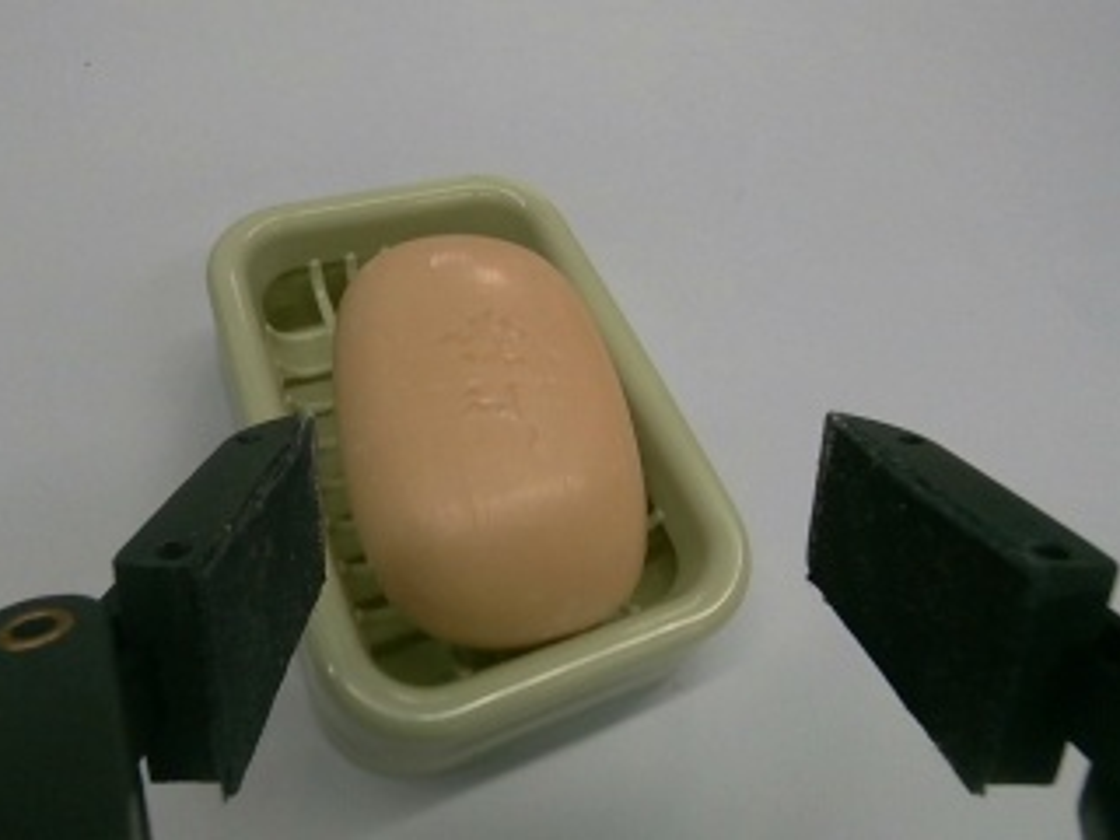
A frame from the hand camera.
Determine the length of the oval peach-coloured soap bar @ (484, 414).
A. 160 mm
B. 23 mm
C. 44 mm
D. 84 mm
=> D.
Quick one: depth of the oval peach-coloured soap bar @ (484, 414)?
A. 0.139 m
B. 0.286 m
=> A.
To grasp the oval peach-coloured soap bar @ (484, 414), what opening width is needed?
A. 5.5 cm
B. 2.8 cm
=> A.
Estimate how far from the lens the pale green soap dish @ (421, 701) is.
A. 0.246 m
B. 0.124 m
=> B.
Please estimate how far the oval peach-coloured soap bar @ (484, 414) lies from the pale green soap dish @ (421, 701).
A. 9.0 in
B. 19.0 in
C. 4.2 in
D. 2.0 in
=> D.
